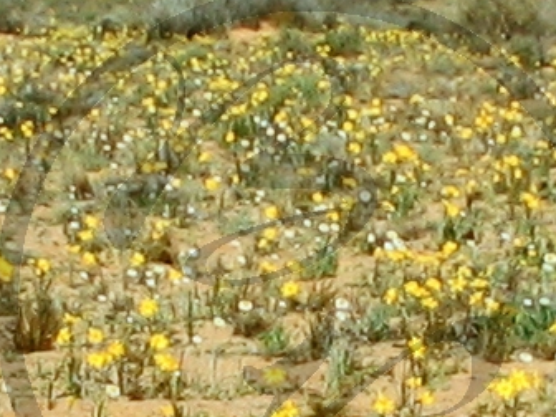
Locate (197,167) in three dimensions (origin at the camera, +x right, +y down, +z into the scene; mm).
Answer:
(-546, -274, 9645)

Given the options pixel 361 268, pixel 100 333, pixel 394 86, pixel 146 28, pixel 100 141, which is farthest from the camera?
pixel 146 28

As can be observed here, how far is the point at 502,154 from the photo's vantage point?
10209 mm

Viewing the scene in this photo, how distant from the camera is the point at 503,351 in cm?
626

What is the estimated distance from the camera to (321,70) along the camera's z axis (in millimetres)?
13520

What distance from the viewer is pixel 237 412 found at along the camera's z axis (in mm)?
5620

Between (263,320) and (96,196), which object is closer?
(263,320)

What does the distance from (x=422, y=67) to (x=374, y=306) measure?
297 inches

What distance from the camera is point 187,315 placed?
6605 mm

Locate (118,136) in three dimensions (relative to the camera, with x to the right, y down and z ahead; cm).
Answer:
(-118, -53, 1050)

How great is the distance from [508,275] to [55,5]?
67.7ft

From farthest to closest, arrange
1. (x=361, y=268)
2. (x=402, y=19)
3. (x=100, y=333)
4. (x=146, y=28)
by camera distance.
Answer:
(x=402, y=19), (x=146, y=28), (x=361, y=268), (x=100, y=333)

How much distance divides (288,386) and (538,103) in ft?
24.1

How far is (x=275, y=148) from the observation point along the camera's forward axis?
10.0 m

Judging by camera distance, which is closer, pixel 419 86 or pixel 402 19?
pixel 419 86

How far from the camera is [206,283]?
23.9ft

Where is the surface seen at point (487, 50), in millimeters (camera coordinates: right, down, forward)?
(2520, -1897, 17060)

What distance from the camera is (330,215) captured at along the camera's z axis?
8463 millimetres

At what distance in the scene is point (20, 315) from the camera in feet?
20.7

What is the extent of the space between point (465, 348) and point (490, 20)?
13979mm

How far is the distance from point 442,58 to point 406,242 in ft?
22.6

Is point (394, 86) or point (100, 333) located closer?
point (100, 333)

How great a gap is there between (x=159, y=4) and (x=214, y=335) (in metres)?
13.3
